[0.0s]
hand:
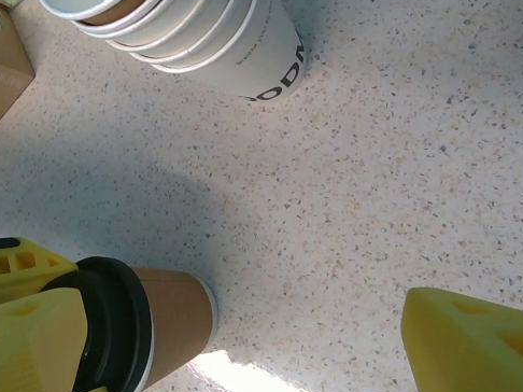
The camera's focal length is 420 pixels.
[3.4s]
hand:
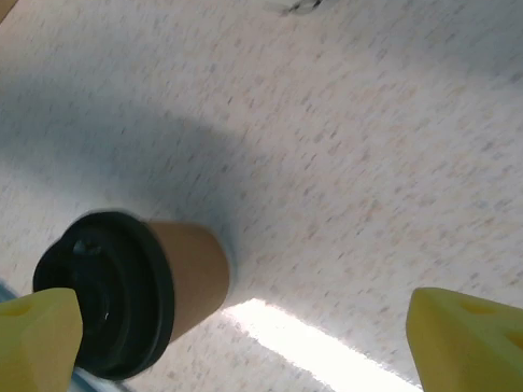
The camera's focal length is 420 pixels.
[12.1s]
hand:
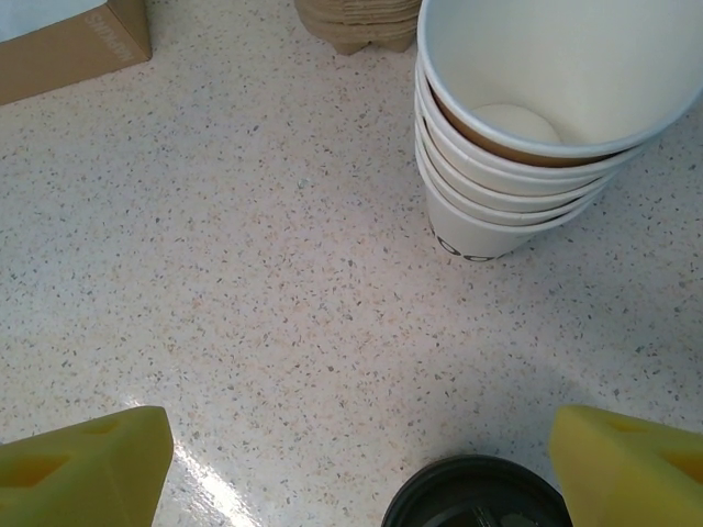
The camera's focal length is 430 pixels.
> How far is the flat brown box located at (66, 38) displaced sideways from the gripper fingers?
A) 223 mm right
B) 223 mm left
B)
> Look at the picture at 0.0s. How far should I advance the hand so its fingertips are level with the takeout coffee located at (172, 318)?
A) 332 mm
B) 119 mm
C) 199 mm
B)
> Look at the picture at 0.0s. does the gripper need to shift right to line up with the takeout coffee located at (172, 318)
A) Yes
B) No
B)
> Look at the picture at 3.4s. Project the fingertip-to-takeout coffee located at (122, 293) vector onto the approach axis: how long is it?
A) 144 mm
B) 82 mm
B)
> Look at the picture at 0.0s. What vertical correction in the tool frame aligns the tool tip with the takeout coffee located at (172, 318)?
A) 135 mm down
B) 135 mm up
A)
